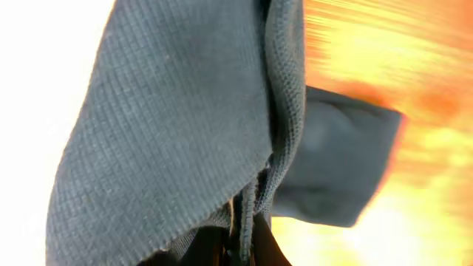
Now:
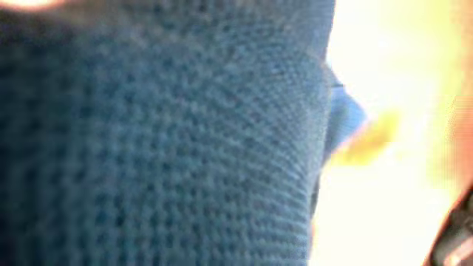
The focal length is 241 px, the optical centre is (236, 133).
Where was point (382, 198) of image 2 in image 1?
[381, 204]
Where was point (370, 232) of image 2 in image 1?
[363, 236]
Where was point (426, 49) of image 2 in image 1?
[447, 66]
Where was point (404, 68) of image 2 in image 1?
[418, 78]
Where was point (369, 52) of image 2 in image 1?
[378, 53]
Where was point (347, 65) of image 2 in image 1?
[353, 59]
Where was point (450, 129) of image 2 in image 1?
out of view
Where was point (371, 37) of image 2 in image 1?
[381, 40]
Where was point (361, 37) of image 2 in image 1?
[371, 38]
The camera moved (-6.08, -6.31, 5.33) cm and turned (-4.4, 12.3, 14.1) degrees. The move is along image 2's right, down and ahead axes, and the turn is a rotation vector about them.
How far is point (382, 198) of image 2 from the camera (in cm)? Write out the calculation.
Match in image 1: (381, 204)
Lens distortion: small
With the camera's turn undone = (381, 204) rotated by (4.4, -12.3, -14.1) degrees = (326, 151)
Disparity in x = 326 - 382 = -56 px
Pixels from centre = 326 - 236 = 90 px
Depth = (focal length * move right - pixels from centre * move ahead) / disparity = (241 * (-6.08) - 90 * 5.33) / (-56) = (-1465.28 - 479.7) / (-56) = -1944.98 / (-56) = 34.7 cm
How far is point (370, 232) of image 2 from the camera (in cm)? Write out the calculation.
Match in image 1: (363, 236)
Lens distortion: small
With the camera's turn undone = (363, 236) rotated by (4.4, -12.3, -14.1) degrees = (317, 183)
Disparity in x = 317 - 370 = -53 px
Pixels from centre = 317 - 236 = 81 px
Depth = (focal length * move right - pixels from centre * move ahead) / disparity = (241 * (-6.08) - 81 * 5.33) / (-53) = (-1465.28 - 431.73) / (-53) = -1897.01 / (-53) = 35.8 cm
